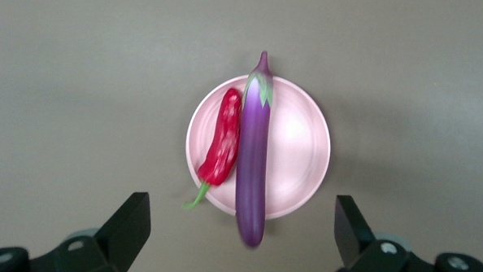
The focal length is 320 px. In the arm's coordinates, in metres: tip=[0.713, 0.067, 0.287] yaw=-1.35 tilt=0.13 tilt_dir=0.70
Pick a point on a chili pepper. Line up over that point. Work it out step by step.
Chili pepper: at (214, 171)
Spot straight below the gripper: (266, 146)
Gap right in the picture ≈ -0.071 m
Gap up in the picture ≈ -0.034 m
Picture right, in the arm's axes = (cos(yaw), sin(yaw)) = (cos(-1.35), sin(-1.35)) = (0.219, -0.976)
Picture up, in the arm's axes = (-sin(yaw), cos(yaw)) = (0.976, 0.219)
Move = gap right · picture right + gap up · picture up = -0.071 · (0.219, -0.976) + (-0.034) · (0.976, 0.219) = (-0.049, 0.062) m
Goal = tip + move = (0.713, 0.067) + (-0.049, 0.062) = (0.664, 0.129) m
Distance to move = √((-0.049)² + 0.062²) = 0.079 m
Lined up already (within 0.02 m)? 0.079 ≥ 0.02, so no
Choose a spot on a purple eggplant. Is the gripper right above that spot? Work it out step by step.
Purple eggplant: at (257, 100)
Spot straight below the gripper: (266, 146)
Gap right in the picture ≈ -0.009 m
Gap up in the picture ≈ 0.059 m
Picture right, in the arm's axes = (cos(yaw), sin(yaw)) = (cos(-1.35), sin(-1.35)) = (0.219, -0.976)
Picture up, in the arm's axes = (-sin(yaw), cos(yaw)) = (0.976, 0.219)
Move = gap right · picture right + gap up · picture up = -0.009 · (0.219, -0.976) + 0.059 · (0.976, 0.219) = (0.056, 0.022) m
Goal = tip + move = (0.713, 0.067) + (0.056, 0.022) = (0.769, 0.089) m
Distance to move = √(0.056² + 0.022²) = 0.060 m
Lined up (within 0.02 m)? 0.060 ≥ 0.02, so no
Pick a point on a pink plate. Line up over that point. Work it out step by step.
Pink plate: at (298, 146)
Spot straight below the gripper: (266, 146)
Gap right in the picture ≈ 0.044 m
Gap up in the picture ≈ -0.007 m
Picture right, in the arm's axes = (cos(yaw), sin(yaw)) = (cos(-1.35), sin(-1.35)) = (0.219, -0.976)
Picture up, in the arm's axes = (-sin(yaw), cos(yaw)) = (0.976, 0.219)
Move = gap right · picture right + gap up · picture up = 0.044 · (0.219, -0.976) + (-0.007) · (0.976, 0.219) = (0.003, -0.044) m
Goal = tip + move = (0.713, 0.067) + (0.003, -0.044) = (0.716, 0.023) m
Distance to move = √(0.003² + (-0.044)²) = 0.044 m
Lined up already (within 0.02 m)? 0.044 ≥ 0.02, so no
